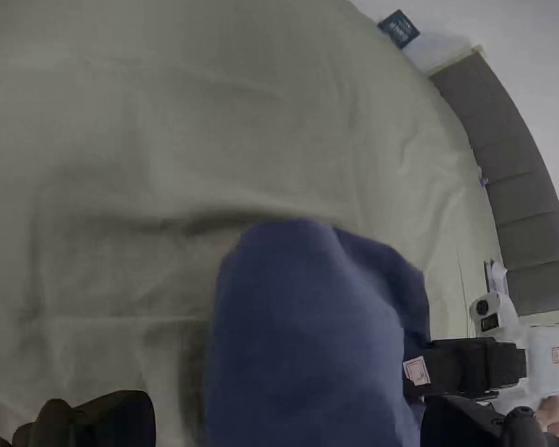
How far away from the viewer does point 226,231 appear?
139mm

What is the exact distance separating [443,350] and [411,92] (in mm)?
620

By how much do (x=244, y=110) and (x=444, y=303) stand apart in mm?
345

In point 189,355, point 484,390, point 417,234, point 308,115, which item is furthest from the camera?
point 417,234

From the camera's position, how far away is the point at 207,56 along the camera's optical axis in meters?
0.172

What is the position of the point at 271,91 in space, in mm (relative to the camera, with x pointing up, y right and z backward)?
(109, -8, -202)

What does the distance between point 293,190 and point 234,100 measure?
0.077m

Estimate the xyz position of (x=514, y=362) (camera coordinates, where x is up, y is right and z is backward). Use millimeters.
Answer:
(-98, 186, -130)

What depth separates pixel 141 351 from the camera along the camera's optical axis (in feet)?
0.305

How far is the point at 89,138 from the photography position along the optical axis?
0.350 ft

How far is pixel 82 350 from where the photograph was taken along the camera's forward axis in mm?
78

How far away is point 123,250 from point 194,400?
2.99 inches

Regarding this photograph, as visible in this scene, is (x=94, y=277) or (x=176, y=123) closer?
(x=94, y=277)

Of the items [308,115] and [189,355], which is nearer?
[189,355]

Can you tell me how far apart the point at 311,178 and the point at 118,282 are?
0.147m

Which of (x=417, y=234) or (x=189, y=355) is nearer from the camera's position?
(x=189, y=355)

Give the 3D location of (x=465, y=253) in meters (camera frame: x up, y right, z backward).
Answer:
(-0.046, 0.384, -0.452)

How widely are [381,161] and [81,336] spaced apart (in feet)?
1.013

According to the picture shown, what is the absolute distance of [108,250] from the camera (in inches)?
3.92

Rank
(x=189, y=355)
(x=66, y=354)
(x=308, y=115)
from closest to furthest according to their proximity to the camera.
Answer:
1. (x=66, y=354)
2. (x=189, y=355)
3. (x=308, y=115)

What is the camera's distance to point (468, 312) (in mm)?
383

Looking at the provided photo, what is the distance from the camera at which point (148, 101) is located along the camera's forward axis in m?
0.133

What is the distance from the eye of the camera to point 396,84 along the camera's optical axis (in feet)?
1.591
